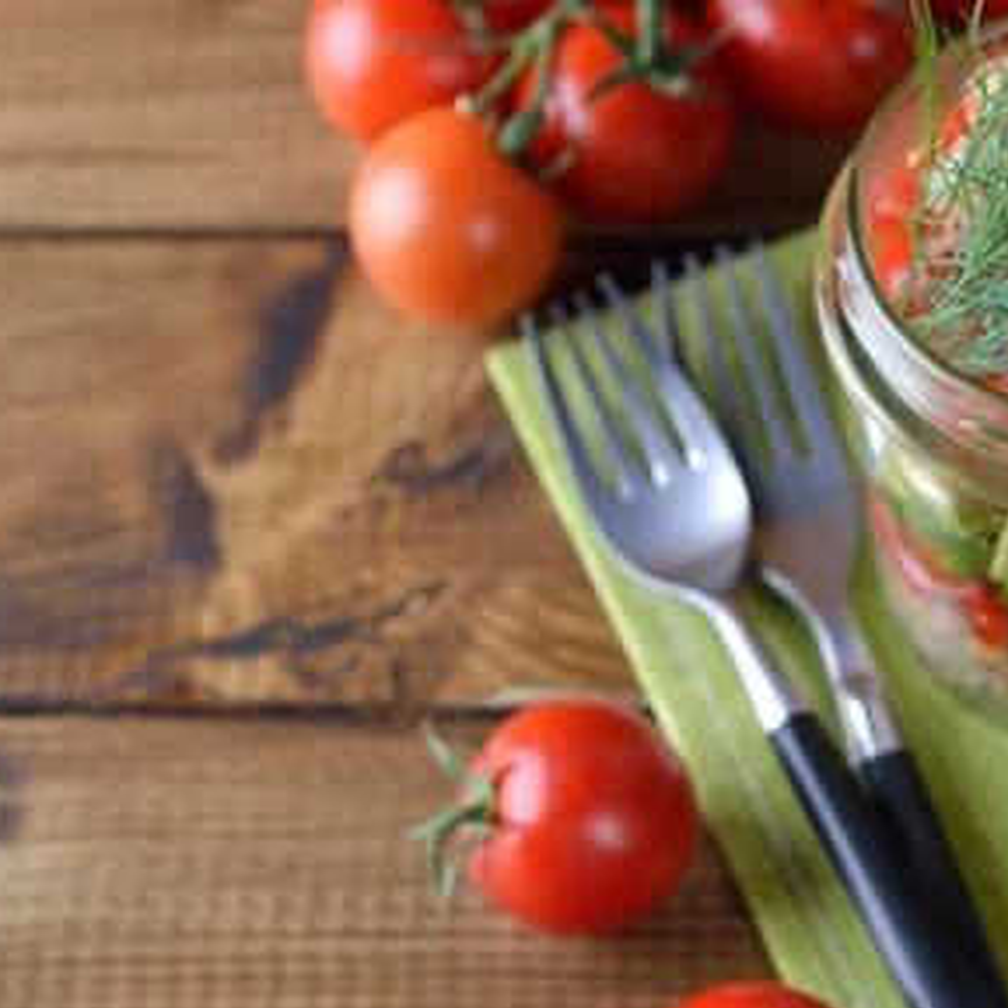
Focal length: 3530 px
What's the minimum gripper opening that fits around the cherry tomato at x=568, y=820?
0.036 meters
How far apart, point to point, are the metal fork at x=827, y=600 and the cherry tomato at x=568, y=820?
0.063 meters
